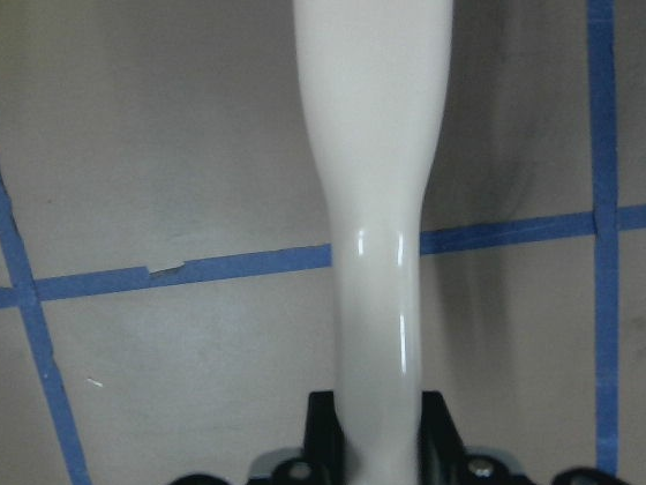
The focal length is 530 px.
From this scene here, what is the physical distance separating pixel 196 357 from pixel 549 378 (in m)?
0.155

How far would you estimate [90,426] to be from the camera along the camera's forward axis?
250mm

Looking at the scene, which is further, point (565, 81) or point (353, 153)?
point (565, 81)

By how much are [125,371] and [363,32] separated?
0.185 m

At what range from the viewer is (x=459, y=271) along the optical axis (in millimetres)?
222

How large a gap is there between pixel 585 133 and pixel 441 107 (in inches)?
3.91

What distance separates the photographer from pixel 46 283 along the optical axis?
23.0 centimetres

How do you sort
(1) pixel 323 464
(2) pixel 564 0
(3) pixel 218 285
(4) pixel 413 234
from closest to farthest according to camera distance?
(1) pixel 323 464, (4) pixel 413 234, (2) pixel 564 0, (3) pixel 218 285

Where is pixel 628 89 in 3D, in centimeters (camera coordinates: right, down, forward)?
(11.7, -5.9, 19.8)

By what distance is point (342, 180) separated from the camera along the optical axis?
134 millimetres

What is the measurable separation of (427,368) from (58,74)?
0.631 ft

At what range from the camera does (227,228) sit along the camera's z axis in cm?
22.0

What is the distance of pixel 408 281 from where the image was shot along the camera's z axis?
137 mm

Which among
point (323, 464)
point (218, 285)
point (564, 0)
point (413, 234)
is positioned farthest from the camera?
point (218, 285)

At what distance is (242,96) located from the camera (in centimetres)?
20.5

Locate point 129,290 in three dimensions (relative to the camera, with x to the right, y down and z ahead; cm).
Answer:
(-8.2, 2.0, 23.0)

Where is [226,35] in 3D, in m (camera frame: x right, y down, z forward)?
(-0.036, -0.078, 0.199)

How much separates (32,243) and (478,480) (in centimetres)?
19.8

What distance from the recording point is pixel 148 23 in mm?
199

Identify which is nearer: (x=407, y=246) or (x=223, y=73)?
(x=407, y=246)

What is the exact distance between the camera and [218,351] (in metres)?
0.236

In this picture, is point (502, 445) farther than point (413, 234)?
Yes

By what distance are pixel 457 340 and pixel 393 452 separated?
0.100m
